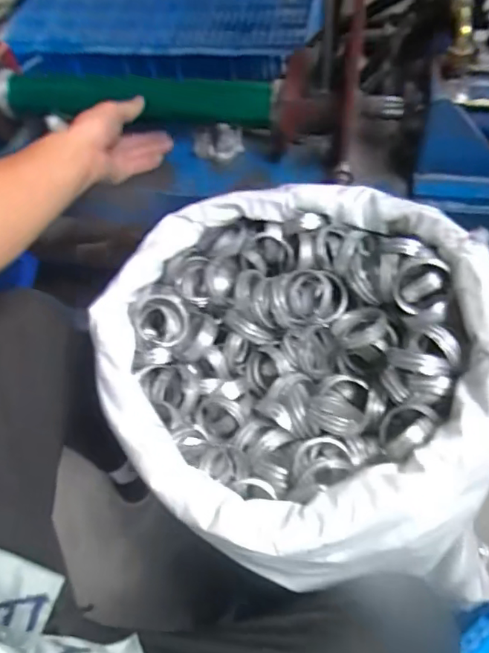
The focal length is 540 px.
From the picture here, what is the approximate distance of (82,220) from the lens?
3.961 feet

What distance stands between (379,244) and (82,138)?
1.090 feet

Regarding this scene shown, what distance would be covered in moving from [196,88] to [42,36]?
2.514 ft

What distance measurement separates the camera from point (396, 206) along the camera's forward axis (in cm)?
55.8

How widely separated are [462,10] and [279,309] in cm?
33.9

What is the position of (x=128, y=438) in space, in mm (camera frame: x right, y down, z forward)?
(-103, 100, 472)

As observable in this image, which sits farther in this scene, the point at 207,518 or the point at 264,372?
the point at 264,372

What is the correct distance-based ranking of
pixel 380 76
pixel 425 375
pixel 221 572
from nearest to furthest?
1. pixel 425 375
2. pixel 380 76
3. pixel 221 572

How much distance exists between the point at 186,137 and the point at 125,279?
0.233 meters

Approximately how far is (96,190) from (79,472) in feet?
1.613

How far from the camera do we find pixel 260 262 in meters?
0.630

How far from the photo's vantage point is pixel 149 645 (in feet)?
1.569

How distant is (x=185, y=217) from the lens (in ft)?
2.008

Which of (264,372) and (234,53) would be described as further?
(234,53)

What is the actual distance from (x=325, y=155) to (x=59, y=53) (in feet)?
2.442

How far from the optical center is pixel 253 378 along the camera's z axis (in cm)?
58.3

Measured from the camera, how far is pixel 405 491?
40.7cm

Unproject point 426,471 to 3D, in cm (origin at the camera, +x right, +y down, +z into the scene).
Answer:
(13.9, 11.1, 40.6)

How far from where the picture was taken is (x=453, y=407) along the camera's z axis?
1.437 feet

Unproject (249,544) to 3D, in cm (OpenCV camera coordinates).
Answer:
(0.4, 17.2, 41.4)

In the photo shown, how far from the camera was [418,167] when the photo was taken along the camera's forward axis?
0.623 m

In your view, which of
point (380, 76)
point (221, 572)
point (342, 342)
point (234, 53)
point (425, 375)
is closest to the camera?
point (425, 375)

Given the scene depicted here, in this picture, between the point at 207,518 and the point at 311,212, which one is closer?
the point at 207,518
